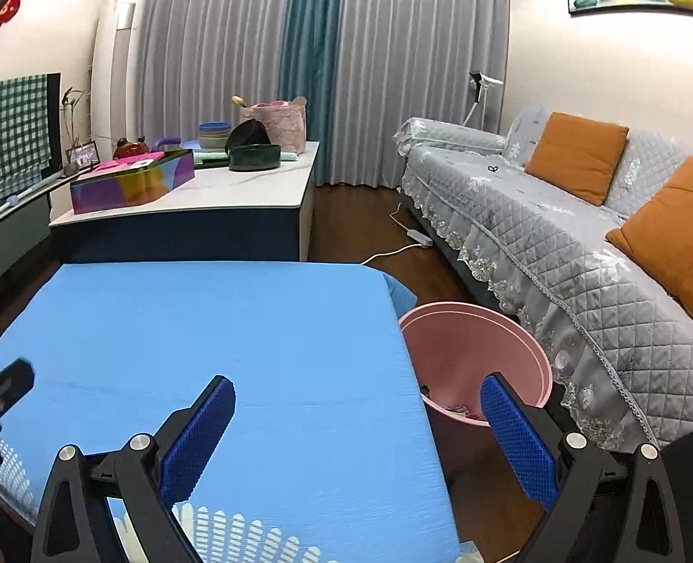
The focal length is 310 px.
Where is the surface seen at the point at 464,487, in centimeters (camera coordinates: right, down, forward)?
(21.6, 37.9, 43.4)

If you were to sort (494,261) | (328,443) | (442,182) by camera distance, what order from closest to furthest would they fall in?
1. (328,443)
2. (494,261)
3. (442,182)

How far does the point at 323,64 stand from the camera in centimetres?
176.4

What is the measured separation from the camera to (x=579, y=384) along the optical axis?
0.42 metres

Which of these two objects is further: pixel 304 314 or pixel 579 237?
pixel 579 237

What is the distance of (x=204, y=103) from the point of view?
72.13 inches

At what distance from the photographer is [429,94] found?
1941 millimetres

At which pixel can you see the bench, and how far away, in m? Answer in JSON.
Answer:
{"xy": [208, 326], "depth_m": 0.356}

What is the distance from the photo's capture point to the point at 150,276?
17.54 inches

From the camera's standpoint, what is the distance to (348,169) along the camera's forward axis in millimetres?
2240

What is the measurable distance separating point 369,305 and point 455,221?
76.3 centimetres

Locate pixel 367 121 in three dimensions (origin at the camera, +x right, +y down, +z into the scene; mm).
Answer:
(149, -1197, 2040)

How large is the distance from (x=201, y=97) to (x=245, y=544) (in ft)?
8.26

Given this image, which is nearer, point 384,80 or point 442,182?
point 442,182

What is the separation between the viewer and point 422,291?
104.5 cm

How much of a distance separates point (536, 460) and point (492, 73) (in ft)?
8.82

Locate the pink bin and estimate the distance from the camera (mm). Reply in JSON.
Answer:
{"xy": [481, 346], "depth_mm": 493}

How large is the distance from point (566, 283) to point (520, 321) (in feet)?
0.69

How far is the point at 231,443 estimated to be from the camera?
0.738 ft
